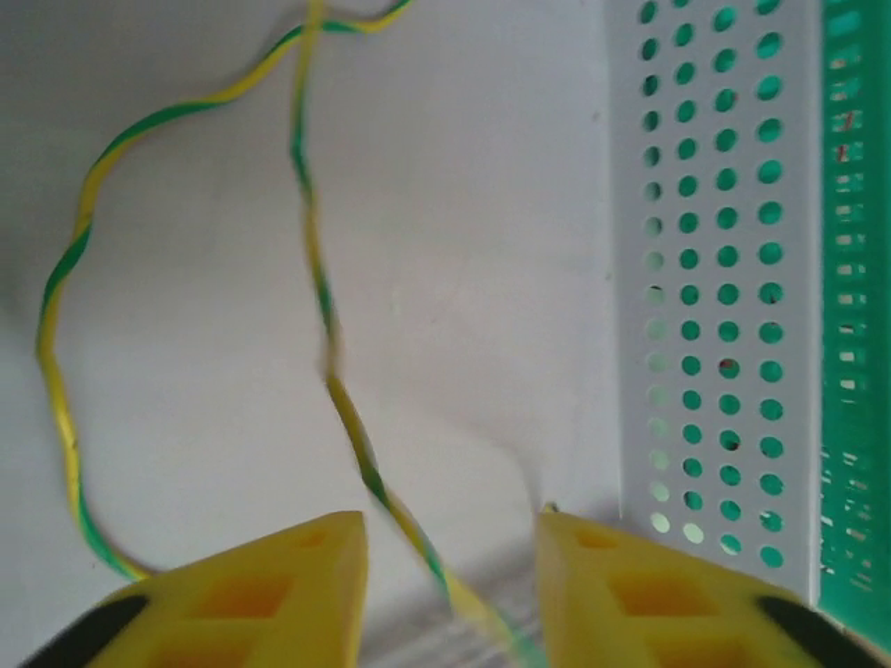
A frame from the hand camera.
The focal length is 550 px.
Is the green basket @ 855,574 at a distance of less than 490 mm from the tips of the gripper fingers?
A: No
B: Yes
B: Yes
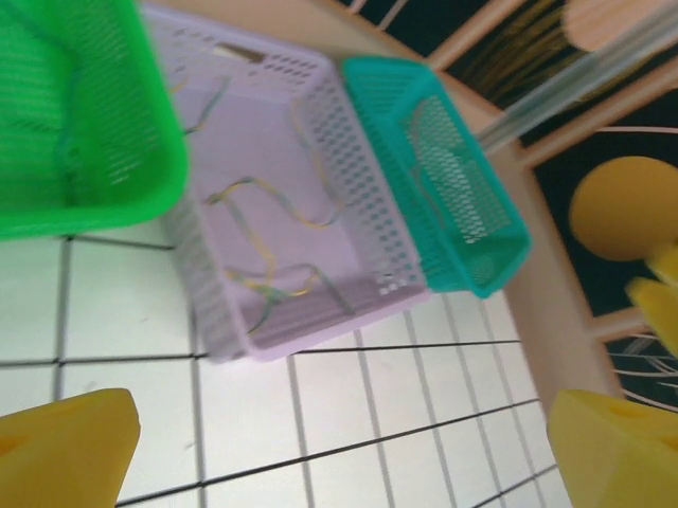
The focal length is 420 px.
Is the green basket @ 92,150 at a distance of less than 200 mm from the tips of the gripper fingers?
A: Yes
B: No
B: No
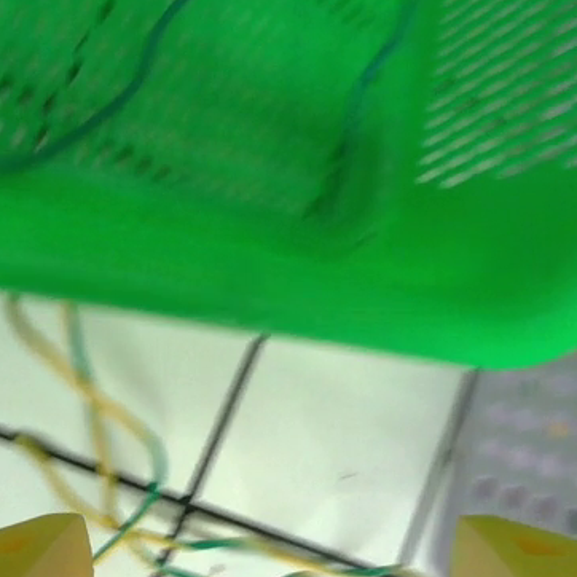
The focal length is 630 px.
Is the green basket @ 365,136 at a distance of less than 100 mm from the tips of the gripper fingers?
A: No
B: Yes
A: No
